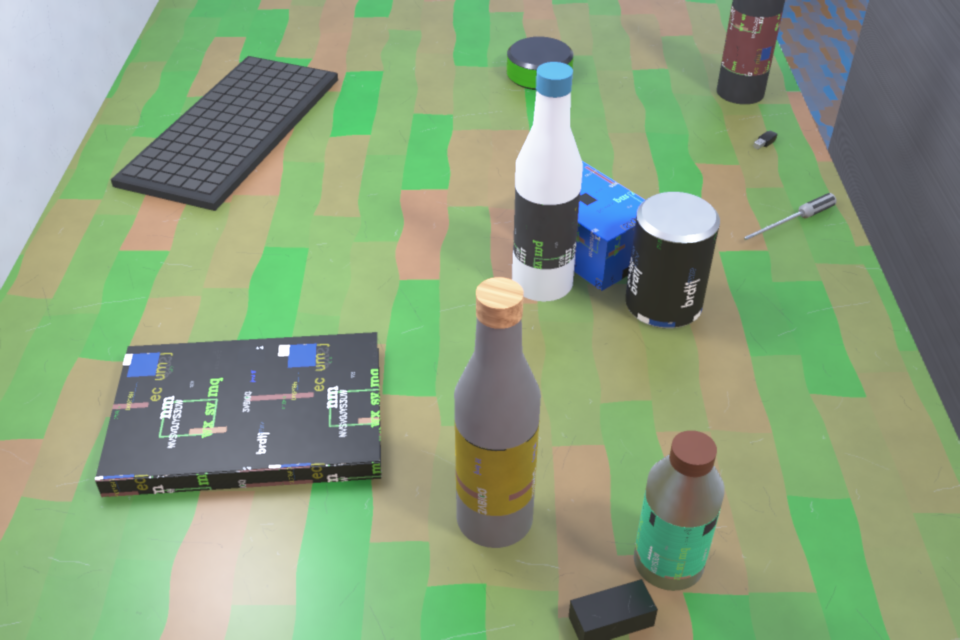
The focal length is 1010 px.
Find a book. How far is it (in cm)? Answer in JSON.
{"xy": [244, 415], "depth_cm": 83.8}
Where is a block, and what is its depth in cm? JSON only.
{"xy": [613, 612], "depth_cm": 70.2}
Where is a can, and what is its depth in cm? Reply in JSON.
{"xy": [534, 56], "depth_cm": 127.0}
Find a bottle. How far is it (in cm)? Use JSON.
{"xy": [547, 192], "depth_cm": 89.2}
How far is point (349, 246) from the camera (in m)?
1.040
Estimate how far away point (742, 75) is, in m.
1.228
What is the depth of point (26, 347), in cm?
92.8
